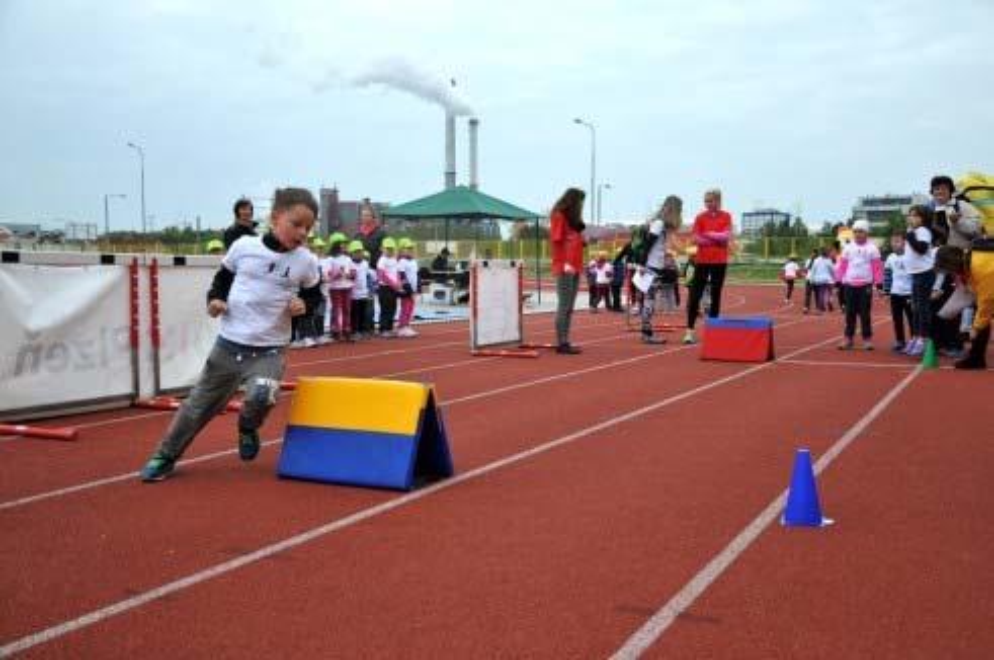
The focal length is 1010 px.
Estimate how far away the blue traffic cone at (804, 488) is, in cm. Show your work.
Endpoints: (797, 448), (822, 527)
Real span ≈ 42.3 cm
Apparent span = sqrt((822 - 797)^2 + (527 - 448)^2) = 83 px
Depth = focal length * real span / apparent span = 1010 * 42.3 / 83 = 514.7 cm
